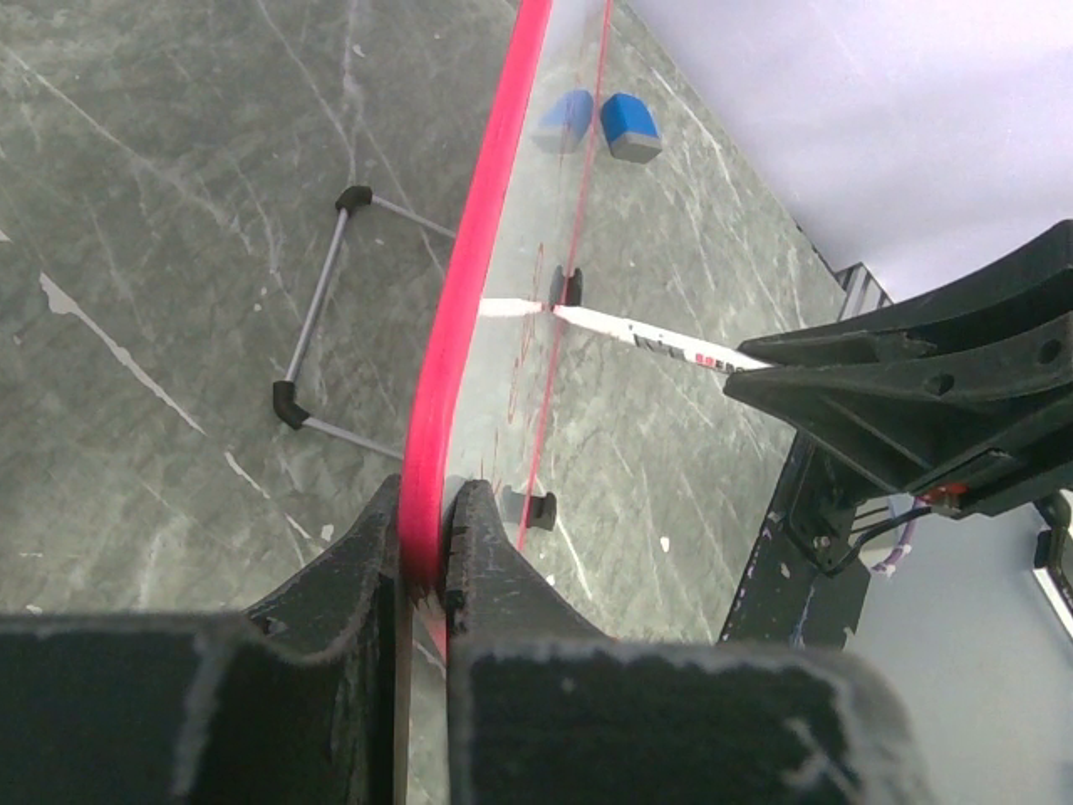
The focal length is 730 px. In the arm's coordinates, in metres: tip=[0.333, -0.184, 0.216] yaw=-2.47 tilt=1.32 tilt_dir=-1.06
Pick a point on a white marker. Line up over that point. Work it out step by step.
White marker: at (654, 339)
Going straight down, the gripper lands at: (193, 595)
Error right in the image ≈ 0.133 m
Error up in the image ≈ 0.098 m
Image right, in the arm's axes = (cos(yaw), sin(yaw)) = (cos(-2.47), sin(-2.47)) = (-0.783, -0.622)
Image up, in the arm's axes = (-sin(yaw), cos(yaw)) = (0.622, -0.783)
Move = error right × image right + error up × image up = 0.133 × (-0.783, -0.622) + 0.098 × (0.622, -0.783) = (-0.043, -0.159) m
New position = tip + move = (0.333, -0.184) + (-0.043, -0.159) = (0.290, -0.343) m
Length of the move = √((-0.043)² + (-0.159)²) = 0.165 m
Lined up before the move (within 0.02 m)? 0.165 ≥ 0.02, so no
